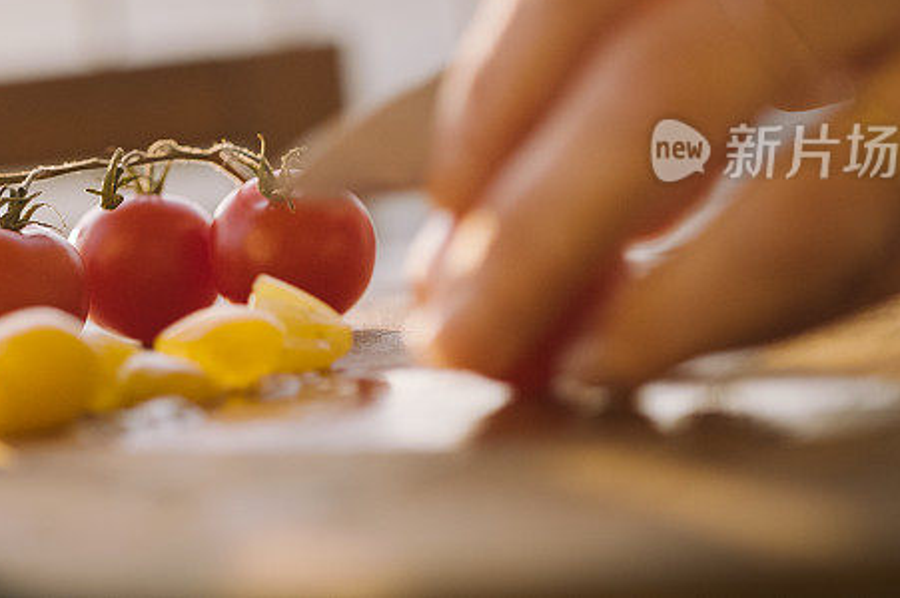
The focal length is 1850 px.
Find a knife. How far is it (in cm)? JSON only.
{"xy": [374, 146], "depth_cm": 24.9}
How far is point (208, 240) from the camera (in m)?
0.34
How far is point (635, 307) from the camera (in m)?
0.22
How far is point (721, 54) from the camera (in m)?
0.21
